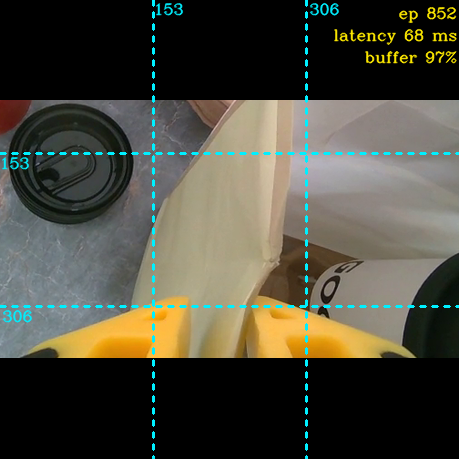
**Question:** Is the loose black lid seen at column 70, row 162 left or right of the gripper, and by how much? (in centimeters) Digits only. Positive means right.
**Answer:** -11.9

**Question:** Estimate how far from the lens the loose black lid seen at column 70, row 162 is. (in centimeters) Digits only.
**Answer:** 28.6

